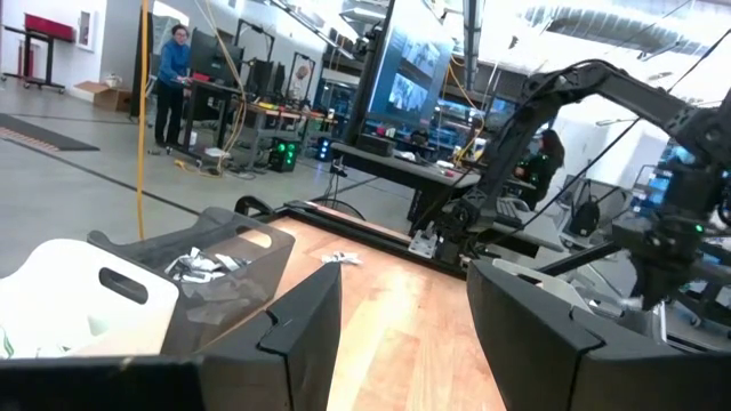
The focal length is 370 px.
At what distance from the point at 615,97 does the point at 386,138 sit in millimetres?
772

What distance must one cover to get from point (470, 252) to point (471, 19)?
14.666ft

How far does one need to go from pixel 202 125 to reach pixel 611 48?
4.913 meters

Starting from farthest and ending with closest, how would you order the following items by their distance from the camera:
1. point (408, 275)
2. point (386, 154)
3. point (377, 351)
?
point (386, 154) > point (408, 275) > point (377, 351)

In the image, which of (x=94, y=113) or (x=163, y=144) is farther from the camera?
(x=94, y=113)

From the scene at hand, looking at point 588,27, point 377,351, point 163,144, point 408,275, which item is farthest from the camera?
point 163,144

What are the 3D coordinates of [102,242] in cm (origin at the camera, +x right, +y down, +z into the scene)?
(-24.1, 3.0, 33.2)

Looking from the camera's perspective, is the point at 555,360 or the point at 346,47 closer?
the point at 555,360

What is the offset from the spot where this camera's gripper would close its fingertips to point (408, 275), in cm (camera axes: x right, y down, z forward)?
(6.4, 10.5, 58.3)

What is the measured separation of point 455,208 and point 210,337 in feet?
1.708

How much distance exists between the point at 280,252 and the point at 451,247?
0.423 m

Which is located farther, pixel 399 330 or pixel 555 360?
pixel 399 330

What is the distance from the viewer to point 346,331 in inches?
18.11

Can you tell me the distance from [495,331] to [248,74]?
514.3cm

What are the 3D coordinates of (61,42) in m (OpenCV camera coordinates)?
(-4.395, -2.382, 5.237)

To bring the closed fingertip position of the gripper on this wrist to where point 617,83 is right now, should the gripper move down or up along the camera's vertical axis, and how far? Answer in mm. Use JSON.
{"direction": "up", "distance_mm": 209}

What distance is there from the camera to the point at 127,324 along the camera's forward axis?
25.5 centimetres

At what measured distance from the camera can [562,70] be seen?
60.0cm

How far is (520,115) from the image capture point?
2.190ft

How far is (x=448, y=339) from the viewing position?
1.665 ft

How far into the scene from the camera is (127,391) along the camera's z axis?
0.036 meters

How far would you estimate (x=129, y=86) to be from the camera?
554.2 cm

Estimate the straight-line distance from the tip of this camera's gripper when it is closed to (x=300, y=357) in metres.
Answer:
0.050

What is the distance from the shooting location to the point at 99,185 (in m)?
2.951

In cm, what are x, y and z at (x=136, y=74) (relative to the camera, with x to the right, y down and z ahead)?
(-345.9, -200.7, 546.3)

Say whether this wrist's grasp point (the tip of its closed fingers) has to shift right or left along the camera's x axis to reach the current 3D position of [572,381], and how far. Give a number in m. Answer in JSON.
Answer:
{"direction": "right", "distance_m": 0.023}

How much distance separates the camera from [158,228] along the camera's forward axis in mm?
2492
